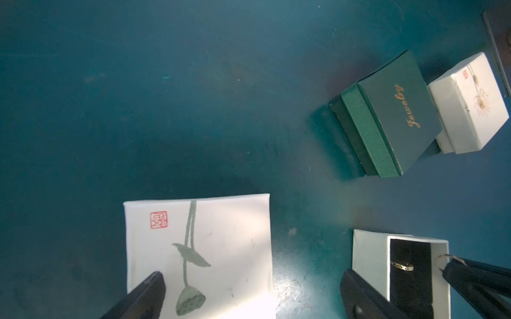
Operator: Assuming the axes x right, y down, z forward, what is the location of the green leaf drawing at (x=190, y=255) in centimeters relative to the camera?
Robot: -3.6, 4.7, 10.3
